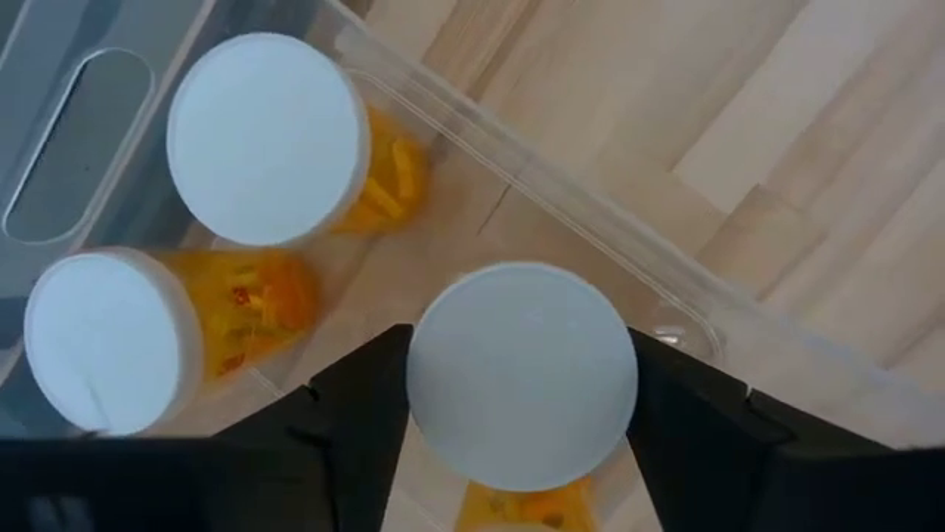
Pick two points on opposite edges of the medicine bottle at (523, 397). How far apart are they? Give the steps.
Actual size ~ 4.3 cm
Edges: (409, 397), (635, 397)
Size in the image = 635 - 409 = 226 px
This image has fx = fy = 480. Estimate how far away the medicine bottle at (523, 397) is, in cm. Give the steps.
Distance from the camera = focal length * actual size / size in the image = 480 * 4.3 / 226 = 9.1 cm
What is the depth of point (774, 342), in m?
0.149
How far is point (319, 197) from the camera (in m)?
0.092
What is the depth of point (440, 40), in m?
0.157
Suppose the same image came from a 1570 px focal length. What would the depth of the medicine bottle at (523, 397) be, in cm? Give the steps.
Distance from the camera = focal length * actual size / size in the image = 1570 * 4.3 / 226 = 29.9 cm
